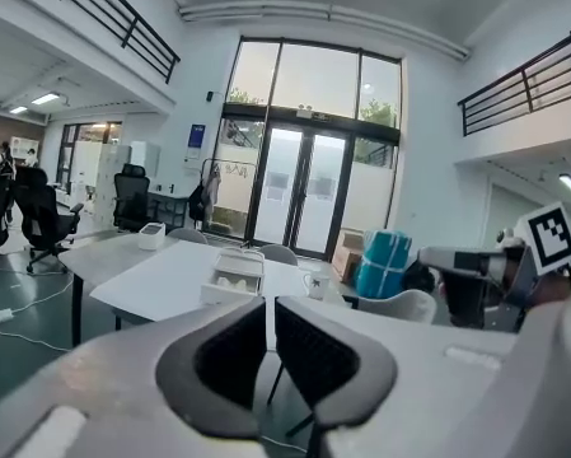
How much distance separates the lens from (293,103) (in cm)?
307.7

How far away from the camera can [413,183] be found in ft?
9.96

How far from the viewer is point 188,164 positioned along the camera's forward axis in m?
3.07

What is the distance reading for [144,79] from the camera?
1.97 metres

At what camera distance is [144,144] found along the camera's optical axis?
272.8 centimetres

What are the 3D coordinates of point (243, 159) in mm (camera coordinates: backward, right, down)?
(-3294, -758, -1260)

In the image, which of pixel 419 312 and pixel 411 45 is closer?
pixel 419 312

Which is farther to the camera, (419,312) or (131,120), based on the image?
(131,120)

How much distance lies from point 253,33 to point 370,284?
4979 mm

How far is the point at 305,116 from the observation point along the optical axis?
10.075 ft

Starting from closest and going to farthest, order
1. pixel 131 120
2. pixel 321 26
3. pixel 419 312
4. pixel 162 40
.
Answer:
1. pixel 419 312
2. pixel 162 40
3. pixel 321 26
4. pixel 131 120

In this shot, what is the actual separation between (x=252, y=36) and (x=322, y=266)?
481.4 centimetres

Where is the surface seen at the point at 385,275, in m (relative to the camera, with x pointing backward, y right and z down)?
(-2.355, 1.277, 0.609)

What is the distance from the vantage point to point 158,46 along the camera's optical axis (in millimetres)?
2058

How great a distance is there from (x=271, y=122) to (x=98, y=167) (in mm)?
3606

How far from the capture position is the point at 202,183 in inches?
121.35

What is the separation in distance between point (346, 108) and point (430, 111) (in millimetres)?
1620

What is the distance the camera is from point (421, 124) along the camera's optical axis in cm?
282.0

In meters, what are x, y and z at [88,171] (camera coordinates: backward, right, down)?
(-3.036, -4.588, -1.210)

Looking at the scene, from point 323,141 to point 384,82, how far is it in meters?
1.85

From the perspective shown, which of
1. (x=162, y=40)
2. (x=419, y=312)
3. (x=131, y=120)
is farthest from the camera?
(x=131, y=120)

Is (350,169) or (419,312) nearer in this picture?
(419,312)

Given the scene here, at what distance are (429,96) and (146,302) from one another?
15.318ft
